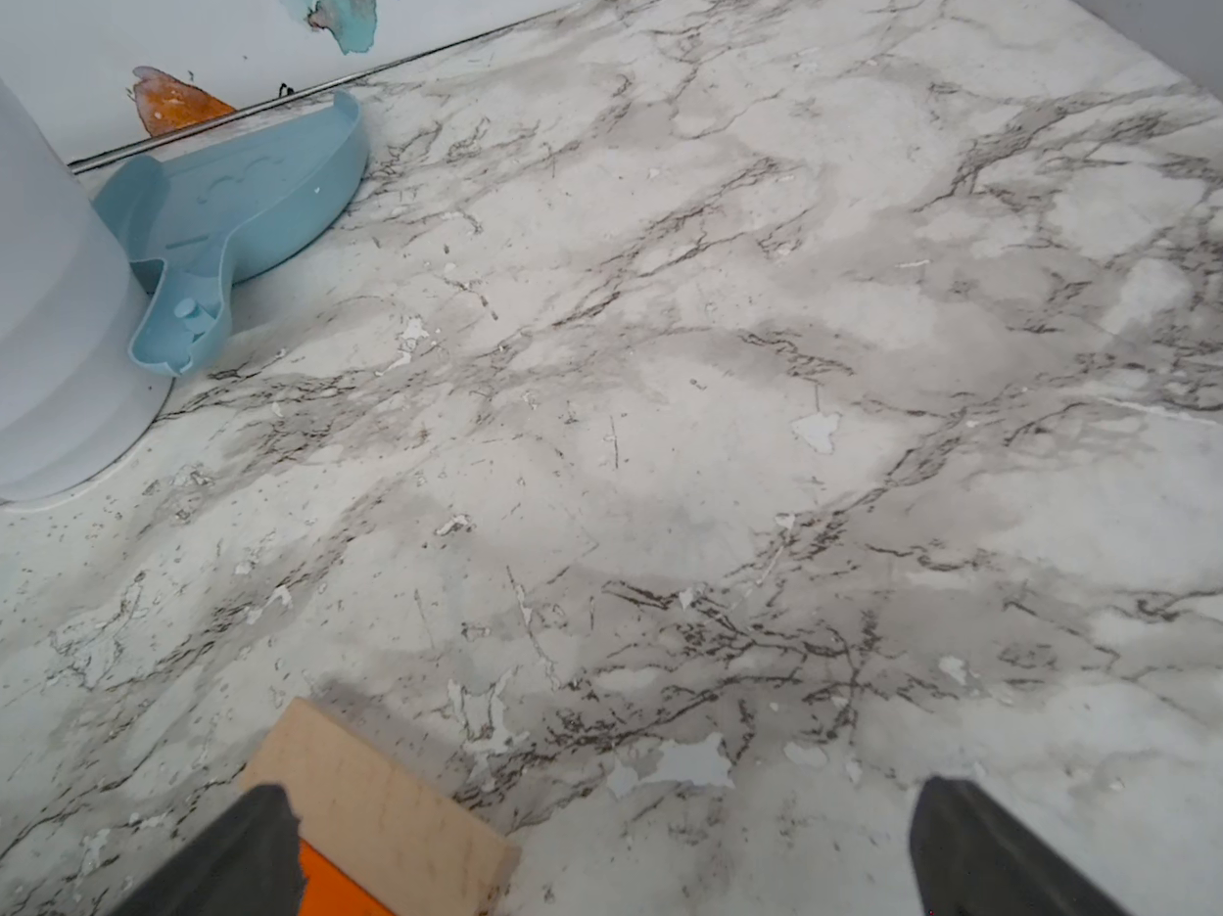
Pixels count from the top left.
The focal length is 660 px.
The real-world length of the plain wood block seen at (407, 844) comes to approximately 7.7 cm.
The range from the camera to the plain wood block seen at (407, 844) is 16.5 cm.
